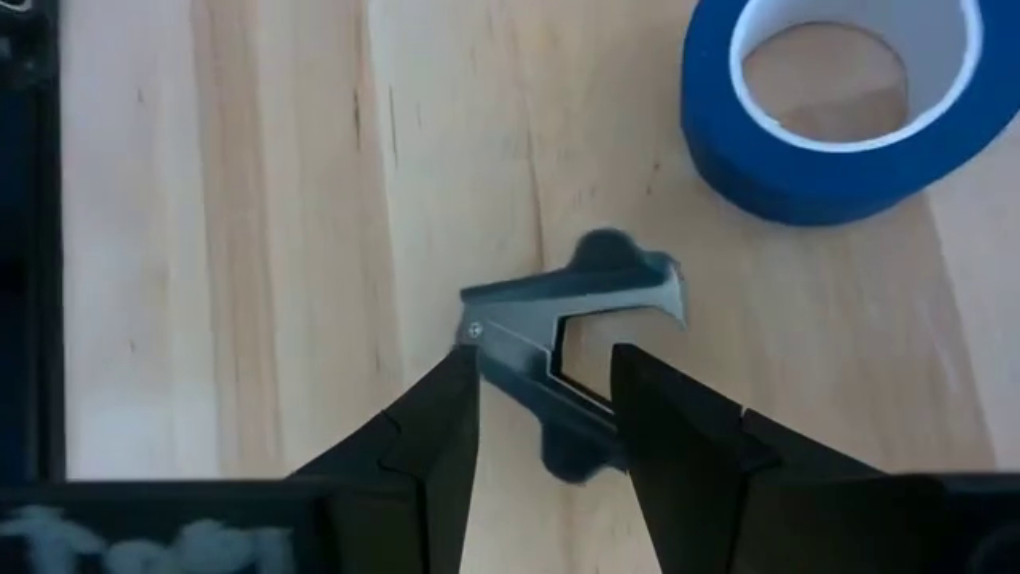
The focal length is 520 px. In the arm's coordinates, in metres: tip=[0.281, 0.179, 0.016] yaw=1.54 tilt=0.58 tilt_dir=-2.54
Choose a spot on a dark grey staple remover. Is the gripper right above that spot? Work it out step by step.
Dark grey staple remover: at (520, 332)
Where the gripper would land: (566, 370)
Offset right in the image ≈ -0.011 m
Offset up in the image ≈ 0.009 m
Image right, in the arm's axes = (cos(yaw), sin(yaw)) = (cos(1.54), sin(1.54)) = (0.031, 1.000)
Image up, in the arm's axes = (-sin(yaw), cos(yaw)) = (-1.000, 0.031)
Move = offset right * image right + offset up * image up = -0.011 * (0.031, 1.000) + 0.009 * (-1.000, 0.031) = (-0.009, -0.011) m
Target = tip + move = (0.281, 0.179) + (-0.009, -0.011) = (0.272, 0.168) m
Length of the move = sqrt((-0.009)^2 + (-0.011)^2) = 0.014 m
Lined up (within 0.02 m)? 0.014 < 0.02, so yes
